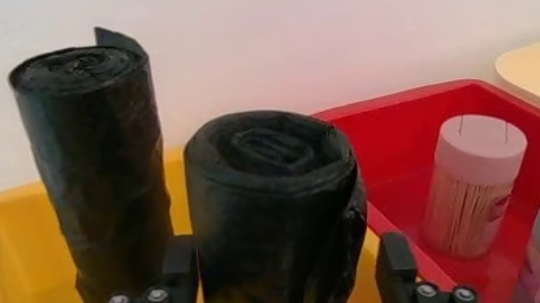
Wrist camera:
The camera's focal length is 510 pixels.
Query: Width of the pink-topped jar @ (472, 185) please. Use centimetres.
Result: Roughly 5.4 centimetres.
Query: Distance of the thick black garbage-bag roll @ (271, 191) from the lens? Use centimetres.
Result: Roughly 14.2 centimetres.
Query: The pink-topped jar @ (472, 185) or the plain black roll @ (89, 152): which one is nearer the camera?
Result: The plain black roll.
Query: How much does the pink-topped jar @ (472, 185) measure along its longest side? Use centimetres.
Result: Roughly 10.1 centimetres.
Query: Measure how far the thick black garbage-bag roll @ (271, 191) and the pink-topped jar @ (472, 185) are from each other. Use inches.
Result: Roughly 9.4 inches.
